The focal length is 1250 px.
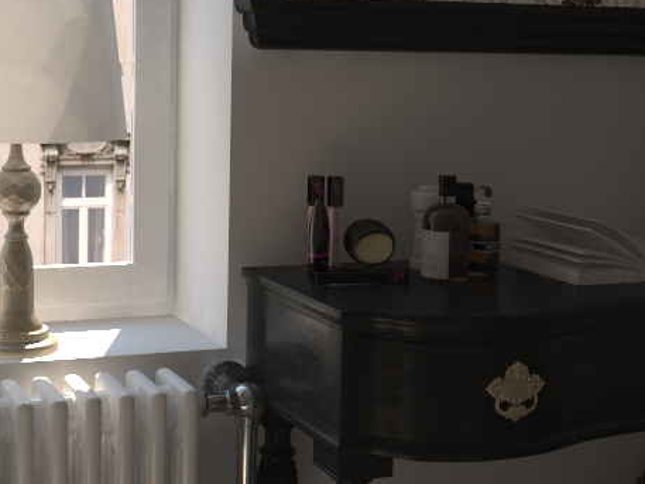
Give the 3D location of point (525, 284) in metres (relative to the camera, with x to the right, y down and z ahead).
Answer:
(0.30, 0.06, 1.88)

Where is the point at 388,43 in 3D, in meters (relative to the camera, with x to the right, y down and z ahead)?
(0.10, -0.31, 1.97)

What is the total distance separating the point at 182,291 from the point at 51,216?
26 centimetres

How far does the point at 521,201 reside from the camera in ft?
7.06

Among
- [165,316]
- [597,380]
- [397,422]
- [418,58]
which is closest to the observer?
[397,422]

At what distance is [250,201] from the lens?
6.37ft

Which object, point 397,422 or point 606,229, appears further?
point 606,229

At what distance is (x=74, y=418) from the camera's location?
5.71ft

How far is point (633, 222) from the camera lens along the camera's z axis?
7.40 ft

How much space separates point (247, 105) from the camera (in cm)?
192

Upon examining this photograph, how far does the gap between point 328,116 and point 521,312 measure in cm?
49

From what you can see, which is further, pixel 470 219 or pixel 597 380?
pixel 470 219

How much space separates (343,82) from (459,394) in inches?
22.7

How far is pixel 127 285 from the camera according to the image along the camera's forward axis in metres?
2.13

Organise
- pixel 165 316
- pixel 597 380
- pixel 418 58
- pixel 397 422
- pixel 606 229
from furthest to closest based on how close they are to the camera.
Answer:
pixel 165 316 → pixel 418 58 → pixel 606 229 → pixel 597 380 → pixel 397 422

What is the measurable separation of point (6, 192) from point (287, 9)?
50cm

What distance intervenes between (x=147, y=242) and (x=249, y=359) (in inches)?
12.4

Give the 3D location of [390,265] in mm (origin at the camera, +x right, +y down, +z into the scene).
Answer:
(106, 37, 2005)

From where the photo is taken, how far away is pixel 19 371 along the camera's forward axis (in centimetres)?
182

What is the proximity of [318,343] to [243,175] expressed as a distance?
0.34 meters

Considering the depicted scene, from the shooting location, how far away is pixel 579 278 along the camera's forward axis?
1885 millimetres

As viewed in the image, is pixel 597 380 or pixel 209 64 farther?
pixel 209 64

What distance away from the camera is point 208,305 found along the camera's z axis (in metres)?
2.03
